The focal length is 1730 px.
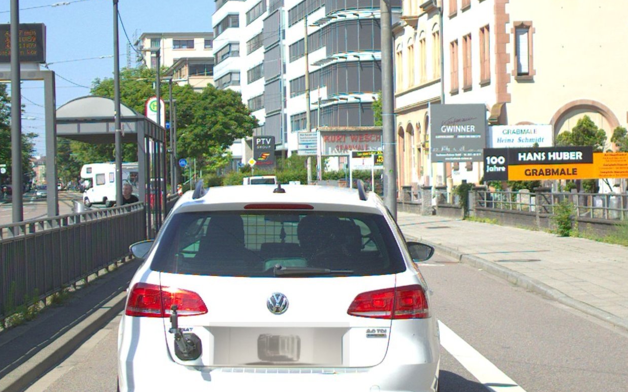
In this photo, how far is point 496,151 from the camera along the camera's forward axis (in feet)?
216

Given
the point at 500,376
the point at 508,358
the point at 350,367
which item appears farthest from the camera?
the point at 508,358

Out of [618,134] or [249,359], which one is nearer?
[249,359]

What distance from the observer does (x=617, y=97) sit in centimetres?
6609

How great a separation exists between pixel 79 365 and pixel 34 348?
57 cm

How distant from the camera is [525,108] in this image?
66356mm

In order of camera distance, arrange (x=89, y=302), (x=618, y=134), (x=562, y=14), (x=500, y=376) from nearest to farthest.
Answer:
1. (x=500, y=376)
2. (x=89, y=302)
3. (x=618, y=134)
4. (x=562, y=14)

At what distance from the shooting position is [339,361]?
8297 millimetres

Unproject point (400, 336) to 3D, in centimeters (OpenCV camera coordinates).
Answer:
(42, 67, 828)

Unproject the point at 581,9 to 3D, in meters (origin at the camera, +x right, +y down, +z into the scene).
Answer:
(10.27, -7.11, 66.46)

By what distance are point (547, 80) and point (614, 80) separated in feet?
8.52

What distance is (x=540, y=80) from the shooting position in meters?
65.7

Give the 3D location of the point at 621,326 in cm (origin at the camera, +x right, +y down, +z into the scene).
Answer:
(311, 131, 1753)

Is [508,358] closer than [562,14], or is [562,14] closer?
[508,358]

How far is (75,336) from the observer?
15.3 meters

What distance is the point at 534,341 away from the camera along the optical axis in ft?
51.8

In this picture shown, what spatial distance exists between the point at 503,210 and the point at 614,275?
25.9 meters

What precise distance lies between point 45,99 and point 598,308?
6532 millimetres

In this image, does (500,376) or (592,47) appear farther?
(592,47)

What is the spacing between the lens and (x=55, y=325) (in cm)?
1637

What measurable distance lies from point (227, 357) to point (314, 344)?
424 mm

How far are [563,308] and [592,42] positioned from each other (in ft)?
156

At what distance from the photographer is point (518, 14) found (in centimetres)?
6568
